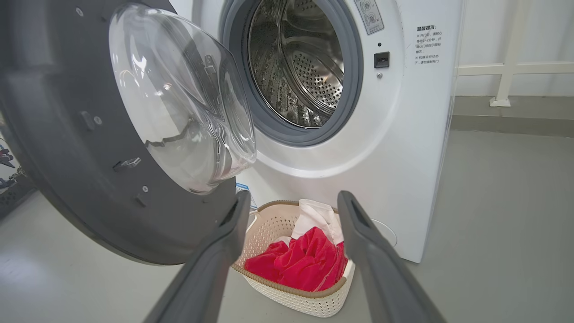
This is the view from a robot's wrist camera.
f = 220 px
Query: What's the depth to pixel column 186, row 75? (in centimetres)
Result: 28.5 cm.
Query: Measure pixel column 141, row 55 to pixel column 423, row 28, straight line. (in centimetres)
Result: 33.4 cm.
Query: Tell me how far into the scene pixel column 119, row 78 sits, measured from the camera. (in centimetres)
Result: 20.8 cm.
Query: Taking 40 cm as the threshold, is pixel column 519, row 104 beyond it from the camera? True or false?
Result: True.
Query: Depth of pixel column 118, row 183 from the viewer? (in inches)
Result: 7.5 in.
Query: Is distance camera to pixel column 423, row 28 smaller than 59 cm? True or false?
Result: True.
